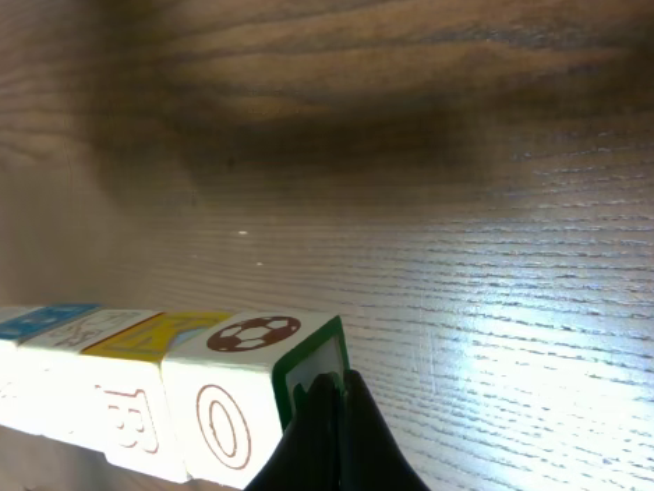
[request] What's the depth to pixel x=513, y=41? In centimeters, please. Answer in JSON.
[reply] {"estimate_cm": 14}
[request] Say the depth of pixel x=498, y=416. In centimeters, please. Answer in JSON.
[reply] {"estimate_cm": 17}
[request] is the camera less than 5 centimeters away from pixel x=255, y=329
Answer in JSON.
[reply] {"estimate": false}
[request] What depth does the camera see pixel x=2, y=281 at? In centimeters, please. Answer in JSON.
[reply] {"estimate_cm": 44}
